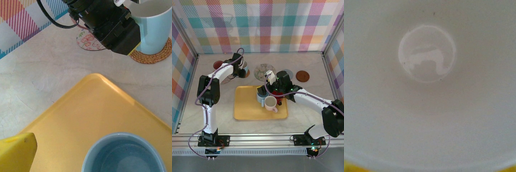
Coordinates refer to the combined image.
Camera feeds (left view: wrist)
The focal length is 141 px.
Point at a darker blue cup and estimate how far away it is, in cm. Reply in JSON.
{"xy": [123, 154], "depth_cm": 22.7}
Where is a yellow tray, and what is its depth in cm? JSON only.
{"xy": [90, 107], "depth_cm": 29.9}
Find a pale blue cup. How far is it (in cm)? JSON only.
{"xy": [155, 25], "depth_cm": 25.3}
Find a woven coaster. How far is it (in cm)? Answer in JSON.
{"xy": [162, 53], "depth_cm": 32.5}
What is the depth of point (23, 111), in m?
0.35
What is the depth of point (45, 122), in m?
0.31
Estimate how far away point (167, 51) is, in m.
0.33
